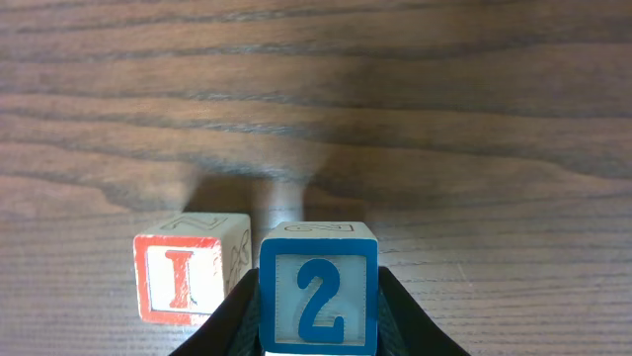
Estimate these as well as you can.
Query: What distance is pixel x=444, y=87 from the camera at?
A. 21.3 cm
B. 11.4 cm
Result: B. 11.4 cm
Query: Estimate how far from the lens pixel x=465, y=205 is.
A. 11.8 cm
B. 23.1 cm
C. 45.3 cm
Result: A. 11.8 cm
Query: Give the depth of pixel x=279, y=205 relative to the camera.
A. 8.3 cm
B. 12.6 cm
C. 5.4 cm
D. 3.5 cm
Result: B. 12.6 cm
